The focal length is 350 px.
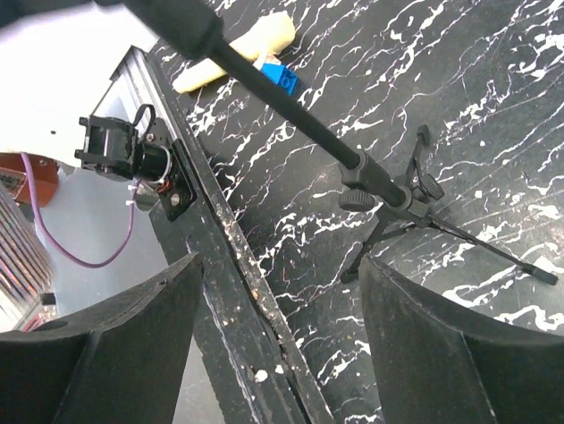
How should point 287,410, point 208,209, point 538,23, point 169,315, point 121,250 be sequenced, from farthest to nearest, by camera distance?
point 121,250
point 208,209
point 287,410
point 538,23
point 169,315

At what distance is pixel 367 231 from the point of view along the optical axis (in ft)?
1.264

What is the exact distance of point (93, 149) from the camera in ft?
1.584

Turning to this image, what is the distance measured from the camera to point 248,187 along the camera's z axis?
1.629 feet

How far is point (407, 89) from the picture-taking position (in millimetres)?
382

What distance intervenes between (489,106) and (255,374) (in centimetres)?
40.3

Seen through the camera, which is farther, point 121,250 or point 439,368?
point 121,250

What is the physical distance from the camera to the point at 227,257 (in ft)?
1.659

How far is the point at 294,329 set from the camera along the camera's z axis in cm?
42.0

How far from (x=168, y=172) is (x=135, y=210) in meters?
0.125

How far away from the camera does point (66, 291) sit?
767mm

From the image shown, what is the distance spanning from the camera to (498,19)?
33.9cm

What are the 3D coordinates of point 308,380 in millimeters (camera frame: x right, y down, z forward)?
(31, 195, 403)

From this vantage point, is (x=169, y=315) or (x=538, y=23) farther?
(x=538, y=23)

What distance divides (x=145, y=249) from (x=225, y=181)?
21.4cm

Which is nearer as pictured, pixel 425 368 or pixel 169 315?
pixel 425 368

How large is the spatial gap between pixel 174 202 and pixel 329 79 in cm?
31.2

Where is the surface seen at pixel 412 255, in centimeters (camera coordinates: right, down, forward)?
(13.2, 4.4, 35.4)

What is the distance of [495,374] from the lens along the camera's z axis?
0.054m

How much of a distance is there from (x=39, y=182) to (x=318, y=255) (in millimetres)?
770

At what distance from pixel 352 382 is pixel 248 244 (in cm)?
21.5

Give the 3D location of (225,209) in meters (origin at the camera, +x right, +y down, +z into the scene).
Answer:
(-0.083, -0.003, 0.519)

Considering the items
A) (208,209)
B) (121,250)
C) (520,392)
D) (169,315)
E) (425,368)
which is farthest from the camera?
(121,250)
